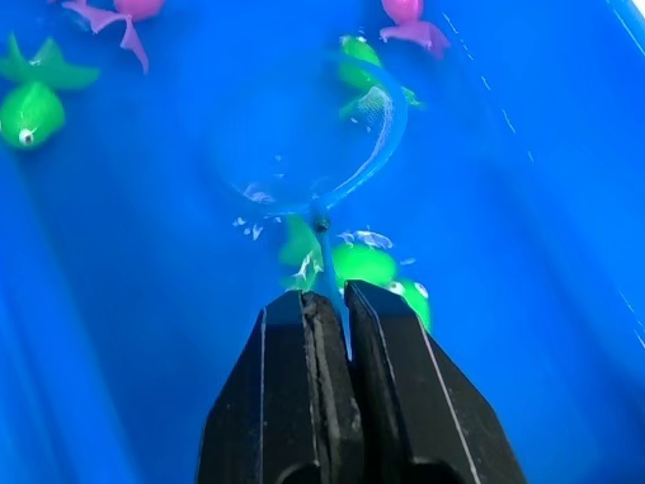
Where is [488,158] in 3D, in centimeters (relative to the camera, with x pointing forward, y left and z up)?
(18.9, -6.2, 3.1)

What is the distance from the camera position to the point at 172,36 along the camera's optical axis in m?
0.18

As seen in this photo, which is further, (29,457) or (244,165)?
(244,165)

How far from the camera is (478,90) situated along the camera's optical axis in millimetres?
195

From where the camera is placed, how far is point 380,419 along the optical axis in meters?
0.06

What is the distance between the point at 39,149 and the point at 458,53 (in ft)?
0.51

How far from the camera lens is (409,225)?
17.3 centimetres

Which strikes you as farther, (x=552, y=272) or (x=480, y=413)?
(x=552, y=272)

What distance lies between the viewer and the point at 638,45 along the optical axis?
0.14 m

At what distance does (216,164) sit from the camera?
16.6cm

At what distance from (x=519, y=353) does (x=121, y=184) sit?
143mm

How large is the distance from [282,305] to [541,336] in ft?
0.40

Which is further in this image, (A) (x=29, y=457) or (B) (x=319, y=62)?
(B) (x=319, y=62)

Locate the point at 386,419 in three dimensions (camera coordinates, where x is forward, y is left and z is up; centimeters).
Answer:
(6.1, -0.8, -2.2)

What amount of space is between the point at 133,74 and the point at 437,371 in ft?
0.51

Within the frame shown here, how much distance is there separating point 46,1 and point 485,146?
16.7cm

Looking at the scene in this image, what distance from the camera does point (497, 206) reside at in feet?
0.60

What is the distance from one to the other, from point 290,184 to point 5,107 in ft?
0.30

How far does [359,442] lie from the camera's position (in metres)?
0.06

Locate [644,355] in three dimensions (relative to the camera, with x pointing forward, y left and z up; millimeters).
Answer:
(167, -107, -38)

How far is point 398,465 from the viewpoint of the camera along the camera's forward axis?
57 mm
